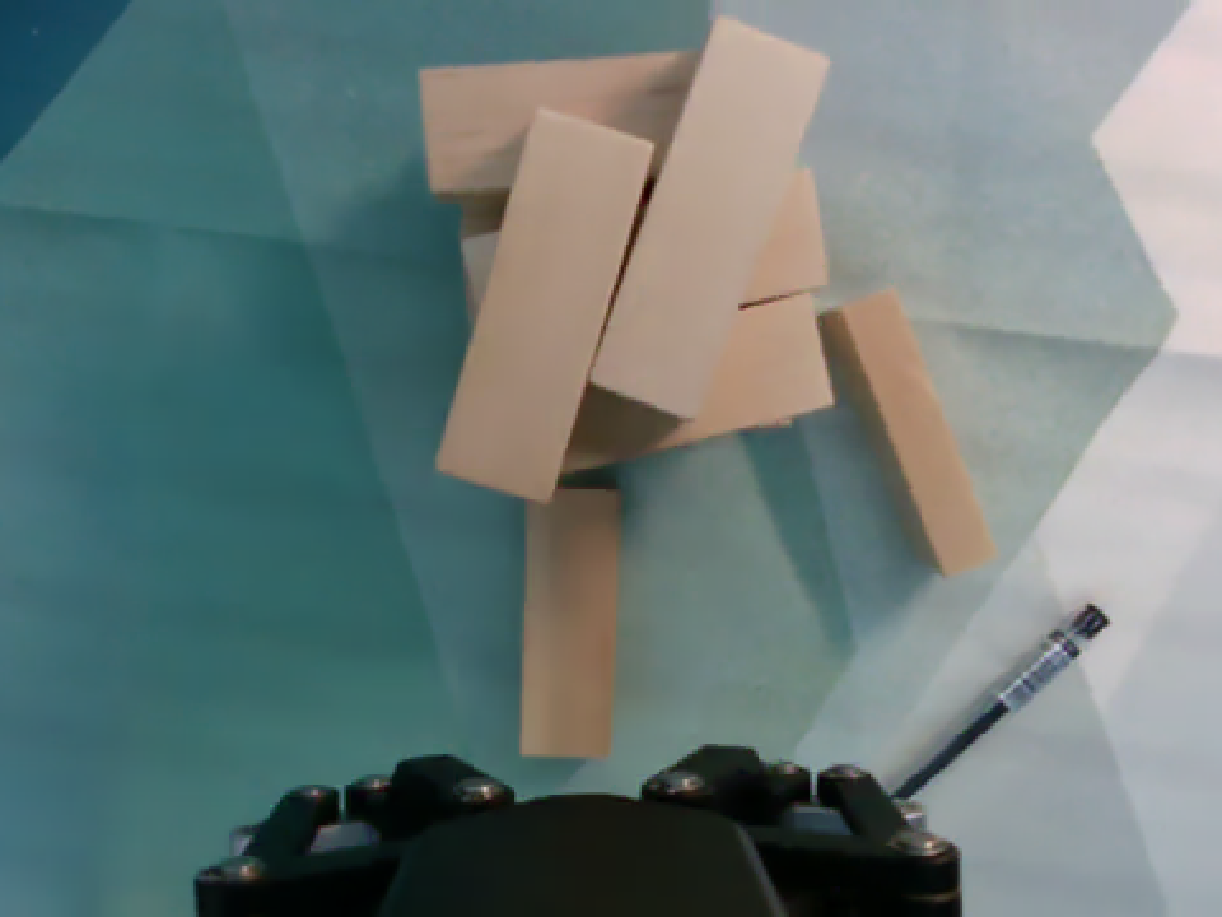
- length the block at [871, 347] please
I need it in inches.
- It comes to about 3.2 in.
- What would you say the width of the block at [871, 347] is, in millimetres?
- About 19 mm across.
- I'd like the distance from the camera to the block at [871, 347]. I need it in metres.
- Close to 0.311 m.
